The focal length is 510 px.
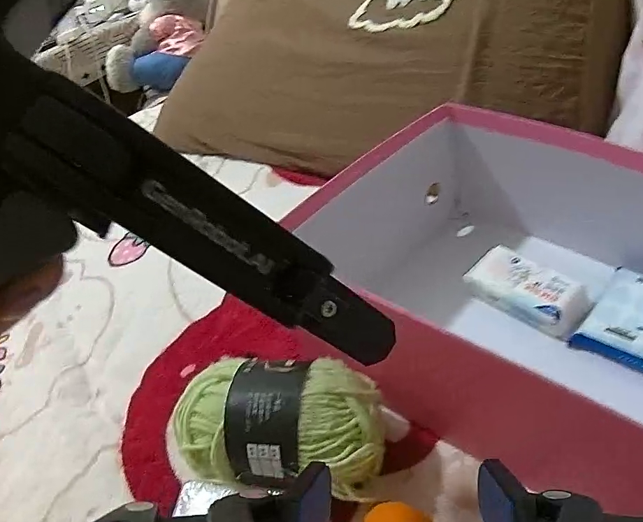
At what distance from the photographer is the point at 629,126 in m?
0.342

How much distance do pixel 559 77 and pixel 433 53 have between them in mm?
116

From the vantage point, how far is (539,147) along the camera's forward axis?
0.360 metres

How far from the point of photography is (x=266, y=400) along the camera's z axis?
0.272m

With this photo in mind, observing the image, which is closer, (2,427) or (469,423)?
(469,423)

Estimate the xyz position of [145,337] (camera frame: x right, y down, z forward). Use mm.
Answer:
(-158, 63, 443)

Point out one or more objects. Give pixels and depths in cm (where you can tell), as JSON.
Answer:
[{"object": "pink box", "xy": [544, 425], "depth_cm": 20.8}, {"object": "small white soap pack", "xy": [527, 290], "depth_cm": 34.4}, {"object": "brown pillow", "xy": [377, 33], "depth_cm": 49.1}, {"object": "silver packet", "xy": [202, 502]}, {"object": "green yarn ball", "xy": [279, 425], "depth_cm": 26.4}]

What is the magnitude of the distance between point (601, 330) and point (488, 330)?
0.267 feet

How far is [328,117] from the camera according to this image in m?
0.539

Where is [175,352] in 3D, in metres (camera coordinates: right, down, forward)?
(-0.123, 0.072, 0.419)

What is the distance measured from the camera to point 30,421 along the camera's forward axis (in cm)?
38.8

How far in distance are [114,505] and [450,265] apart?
316mm

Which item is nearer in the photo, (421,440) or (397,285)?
(421,440)

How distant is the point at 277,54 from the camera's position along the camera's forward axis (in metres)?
0.600

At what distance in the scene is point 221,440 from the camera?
0.886 feet

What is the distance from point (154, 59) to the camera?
1165 millimetres

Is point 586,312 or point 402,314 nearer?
point 402,314

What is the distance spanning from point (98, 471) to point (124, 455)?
24 mm
